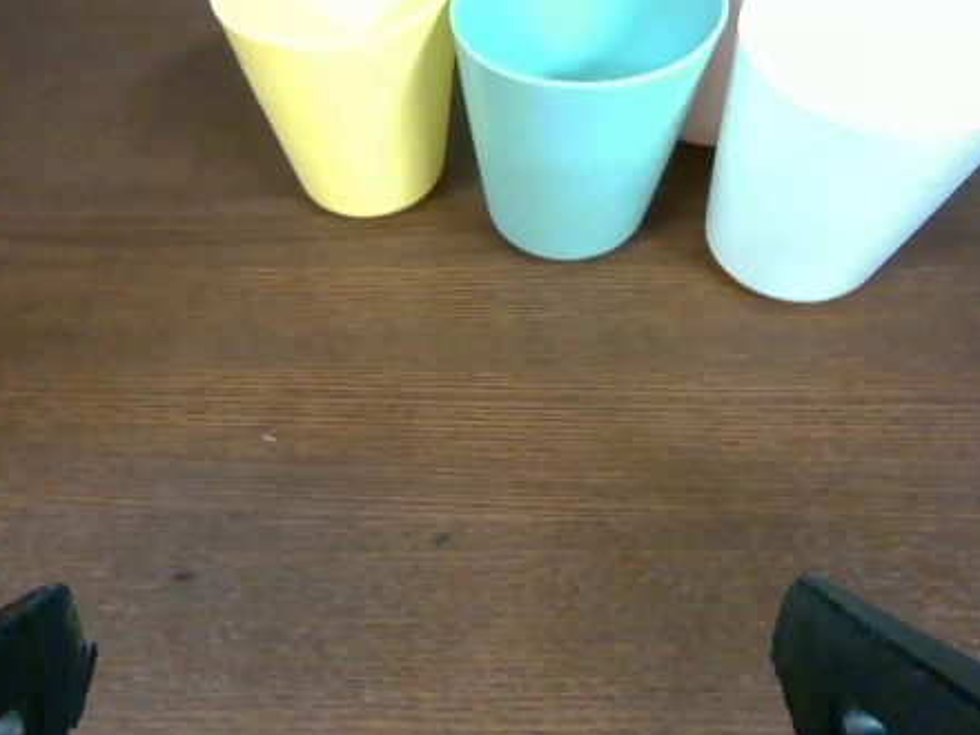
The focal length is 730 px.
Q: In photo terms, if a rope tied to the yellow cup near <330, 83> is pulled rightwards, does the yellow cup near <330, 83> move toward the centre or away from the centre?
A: Toward the centre
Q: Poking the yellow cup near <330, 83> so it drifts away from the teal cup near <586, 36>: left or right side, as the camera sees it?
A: Right
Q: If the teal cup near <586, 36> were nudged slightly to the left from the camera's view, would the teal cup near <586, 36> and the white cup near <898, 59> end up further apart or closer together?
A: Further apart
